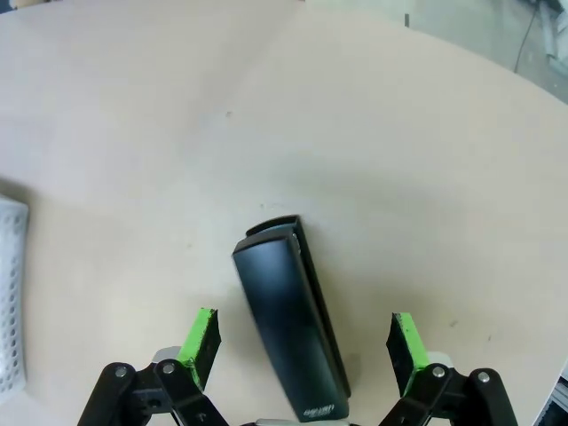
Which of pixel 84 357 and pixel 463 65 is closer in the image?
pixel 463 65

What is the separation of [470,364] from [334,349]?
9.2 cm

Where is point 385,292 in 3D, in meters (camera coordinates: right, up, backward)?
(0.063, -0.041, -0.181)

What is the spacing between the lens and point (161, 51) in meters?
0.214

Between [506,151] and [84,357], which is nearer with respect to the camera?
[506,151]

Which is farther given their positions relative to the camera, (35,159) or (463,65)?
(35,159)

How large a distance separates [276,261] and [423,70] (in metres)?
0.147

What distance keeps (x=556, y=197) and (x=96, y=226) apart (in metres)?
0.333

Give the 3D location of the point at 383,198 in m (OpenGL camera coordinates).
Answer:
(0.061, 0.014, -0.181)

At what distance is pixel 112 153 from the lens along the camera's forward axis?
8.84 inches

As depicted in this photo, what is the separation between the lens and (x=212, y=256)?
0.206 m

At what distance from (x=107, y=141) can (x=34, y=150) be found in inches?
4.41

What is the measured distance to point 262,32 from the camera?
0.196m

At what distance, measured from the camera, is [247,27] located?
7.80 inches

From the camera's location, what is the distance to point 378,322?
0.182 m

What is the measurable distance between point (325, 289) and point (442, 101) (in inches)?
5.34

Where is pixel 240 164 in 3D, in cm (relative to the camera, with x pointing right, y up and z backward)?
(-2.4, 3.7, -20.0)

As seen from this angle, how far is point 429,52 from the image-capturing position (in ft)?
0.562

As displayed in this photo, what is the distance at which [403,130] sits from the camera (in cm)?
17.7

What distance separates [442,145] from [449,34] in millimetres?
80

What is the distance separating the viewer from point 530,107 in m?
0.156
